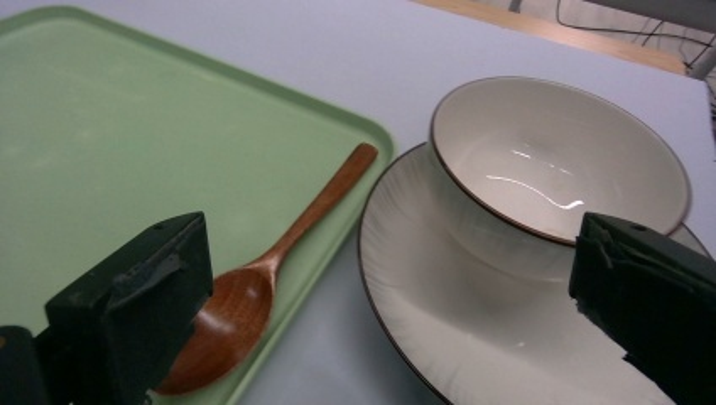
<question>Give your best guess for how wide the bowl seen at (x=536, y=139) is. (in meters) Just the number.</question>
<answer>0.112</answer>
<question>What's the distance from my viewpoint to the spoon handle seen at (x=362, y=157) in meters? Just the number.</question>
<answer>0.250</answer>
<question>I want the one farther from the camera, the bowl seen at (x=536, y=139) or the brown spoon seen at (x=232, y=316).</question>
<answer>bowl</answer>
